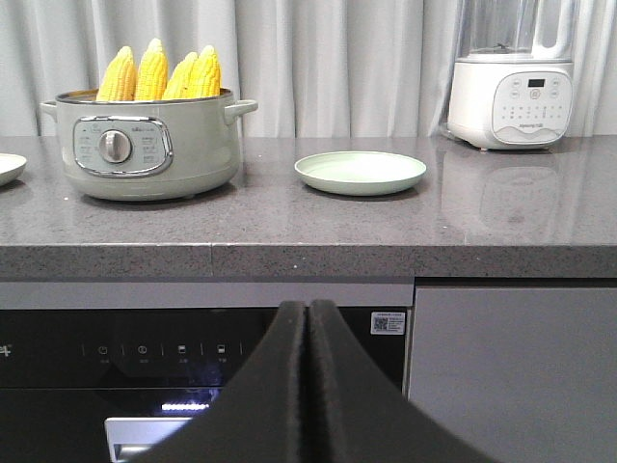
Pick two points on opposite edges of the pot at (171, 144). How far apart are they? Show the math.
Physical size: about 23.0 cm
Opposite edges: (61, 145), (238, 144)
Size in the image = sqrt((238 - 61)^2 + (145 - 144)^2) = 177 px
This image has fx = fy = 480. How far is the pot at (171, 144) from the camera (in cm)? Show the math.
Depth = focal length * physical size / size in the image = 480 * 23.0 / 177 = 62.4 cm
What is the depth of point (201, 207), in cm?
63.5
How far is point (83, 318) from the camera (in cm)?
56.7
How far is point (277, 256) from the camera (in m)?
0.524
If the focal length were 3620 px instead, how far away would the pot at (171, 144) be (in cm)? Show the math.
Depth = focal length * physical size / size in the image = 3620 * 23.0 / 177 = 470.4 cm
